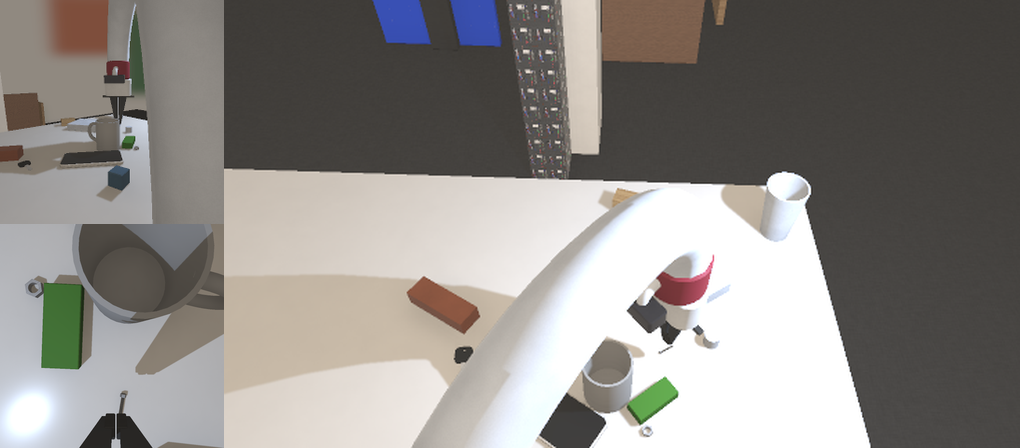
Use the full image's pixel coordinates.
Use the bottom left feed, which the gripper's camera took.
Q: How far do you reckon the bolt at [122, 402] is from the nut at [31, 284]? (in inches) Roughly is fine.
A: roughly 5 in
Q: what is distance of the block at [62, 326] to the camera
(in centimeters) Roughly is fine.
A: Estimated at 16 cm.
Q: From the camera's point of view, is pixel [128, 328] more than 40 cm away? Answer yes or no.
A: no
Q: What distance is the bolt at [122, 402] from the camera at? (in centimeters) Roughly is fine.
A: Looks like 17 cm.
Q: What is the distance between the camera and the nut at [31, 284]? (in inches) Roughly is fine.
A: The depth is 7 in.
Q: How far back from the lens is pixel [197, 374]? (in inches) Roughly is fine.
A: Estimated at 7 in.
